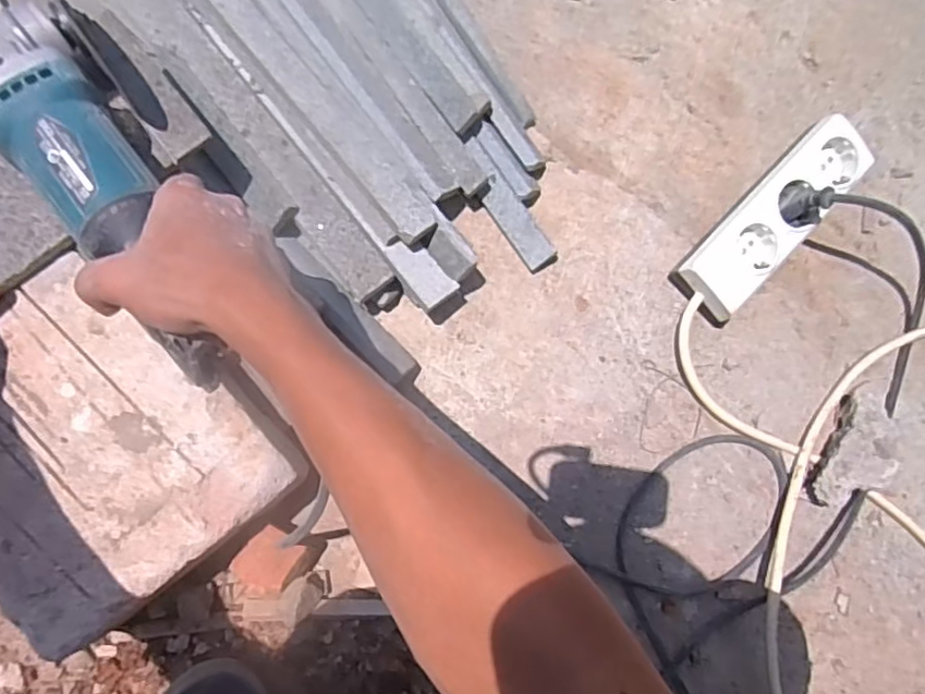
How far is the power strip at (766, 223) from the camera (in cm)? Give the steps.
Edge pixels: (851, 123), (688, 295)
Real span: about 20.3 cm
Span in pixels = sqrt((851 - 688)^2 + (295 - 123)^2) = 237 px
Focal length: about 640 px
Distance from the camera = focal length * real span / span in pixels = 640 * 20.3 / 237 = 54.8 cm
